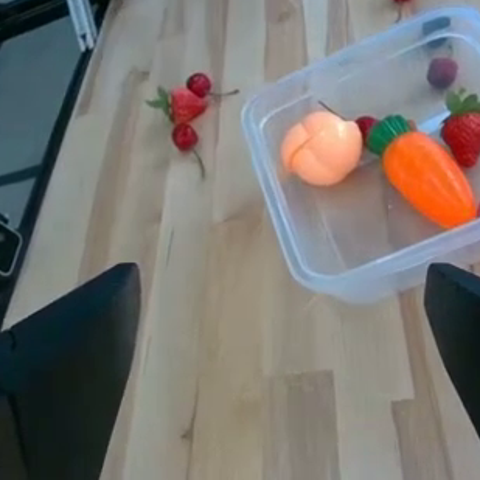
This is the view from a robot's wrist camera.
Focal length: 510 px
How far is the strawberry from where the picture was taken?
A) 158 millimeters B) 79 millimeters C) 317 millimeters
C
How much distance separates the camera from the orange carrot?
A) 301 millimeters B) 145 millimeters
A
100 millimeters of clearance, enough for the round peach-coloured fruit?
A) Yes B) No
A
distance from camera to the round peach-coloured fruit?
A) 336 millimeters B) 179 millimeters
A
